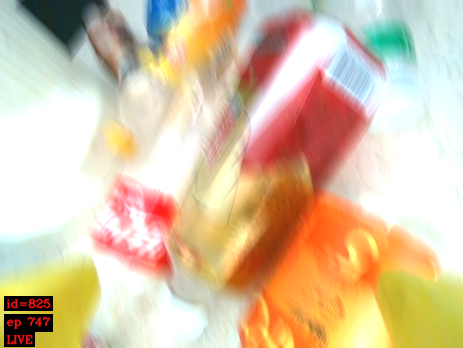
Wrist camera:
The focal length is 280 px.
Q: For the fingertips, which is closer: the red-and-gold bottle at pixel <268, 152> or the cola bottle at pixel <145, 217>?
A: The red-and-gold bottle.
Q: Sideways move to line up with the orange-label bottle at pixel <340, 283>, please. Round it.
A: 0.04 m to the right.
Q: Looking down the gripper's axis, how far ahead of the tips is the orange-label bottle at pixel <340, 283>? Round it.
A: 0.01 m.
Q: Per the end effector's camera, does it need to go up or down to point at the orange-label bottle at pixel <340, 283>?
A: Down.
